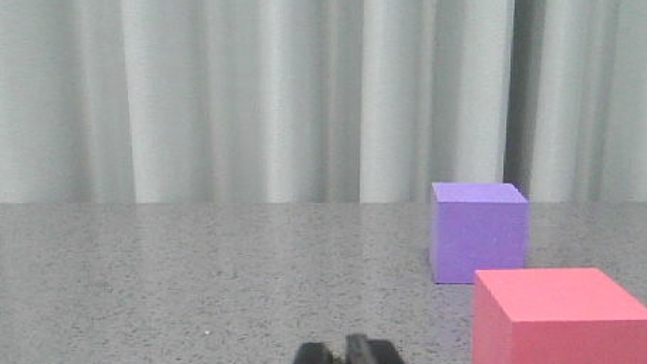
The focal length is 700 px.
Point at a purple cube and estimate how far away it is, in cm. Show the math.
Pixel: (478, 232)
Edge pixels: (431, 232), (526, 232)
Size in pixels = 526 - 431 = 95 px
Real size ≈ 6.5 cm
Depth = focal length × real size / size in pixels = 700 × 6.5 / 95 = 47.9 cm
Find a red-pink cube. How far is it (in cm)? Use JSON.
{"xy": [563, 339], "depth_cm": 28.5}
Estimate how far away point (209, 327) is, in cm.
42.2
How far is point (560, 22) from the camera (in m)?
0.674
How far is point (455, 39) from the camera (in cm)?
70.0
